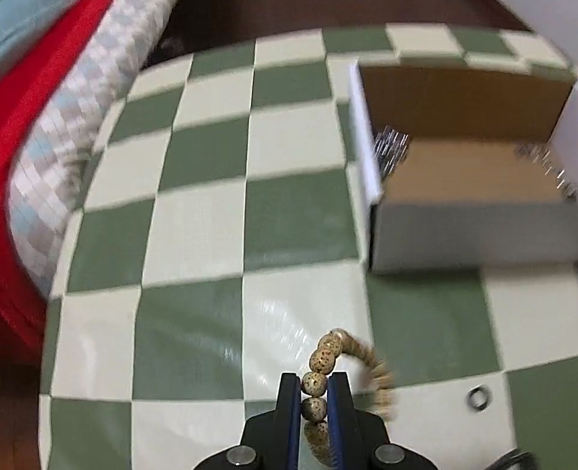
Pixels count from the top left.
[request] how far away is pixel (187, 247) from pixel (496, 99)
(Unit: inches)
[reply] Approx. 10.0 in.
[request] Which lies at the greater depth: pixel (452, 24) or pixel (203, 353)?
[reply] Pixel (452, 24).
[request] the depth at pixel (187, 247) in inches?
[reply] Approx. 10.0 in.
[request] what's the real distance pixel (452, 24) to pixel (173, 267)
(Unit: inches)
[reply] Approx. 58.5 in.
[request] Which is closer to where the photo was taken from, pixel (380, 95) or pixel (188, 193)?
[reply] Pixel (380, 95).
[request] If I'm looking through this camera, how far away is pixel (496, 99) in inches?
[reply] Approx. 9.2 in.
